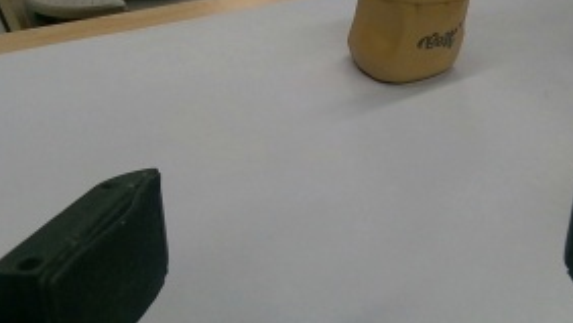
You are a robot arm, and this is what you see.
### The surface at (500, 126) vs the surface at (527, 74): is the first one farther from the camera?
No

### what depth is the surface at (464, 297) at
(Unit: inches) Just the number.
7.2

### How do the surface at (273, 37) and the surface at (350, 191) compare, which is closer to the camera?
surface at (350, 191)

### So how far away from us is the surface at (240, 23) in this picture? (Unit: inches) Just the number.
15.8

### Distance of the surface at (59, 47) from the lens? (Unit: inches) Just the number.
14.5

